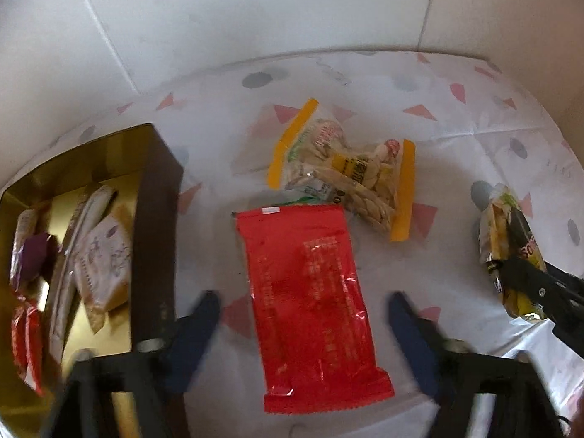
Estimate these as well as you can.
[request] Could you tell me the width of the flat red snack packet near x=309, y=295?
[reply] Approximately 0.055 metres.
